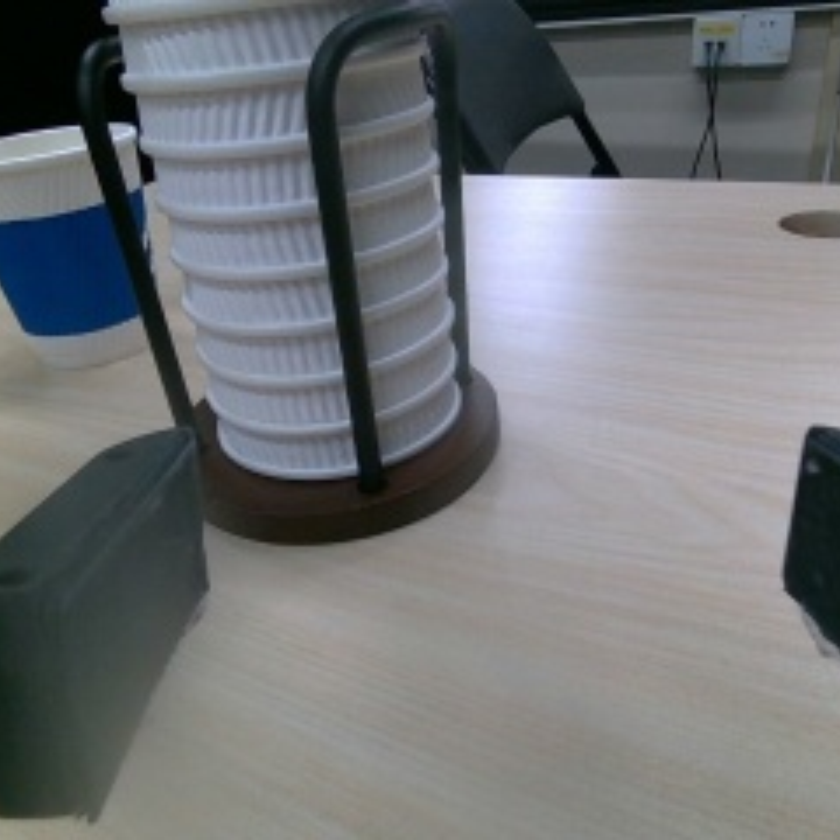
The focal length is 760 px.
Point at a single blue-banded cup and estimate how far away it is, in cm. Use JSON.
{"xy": [47, 243], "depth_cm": 30.2}
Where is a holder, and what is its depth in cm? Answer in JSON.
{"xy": [351, 498], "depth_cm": 21.1}
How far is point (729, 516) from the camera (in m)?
0.206
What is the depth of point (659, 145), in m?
1.566
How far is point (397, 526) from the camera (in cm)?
21.4
